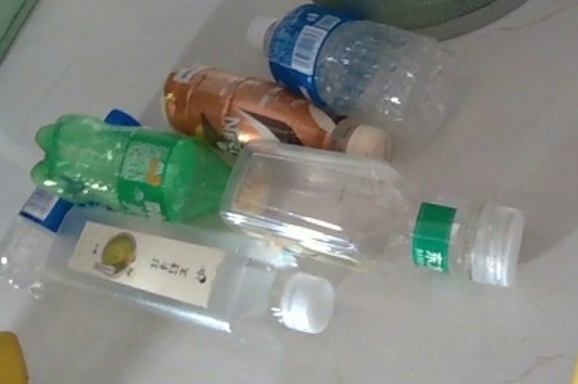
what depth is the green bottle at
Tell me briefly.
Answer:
From where the picture was taken, the green bottle is about 0.375 meters away.
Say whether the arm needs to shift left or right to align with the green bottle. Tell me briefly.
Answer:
With the gripper as reference, the green bottle sits to the left.
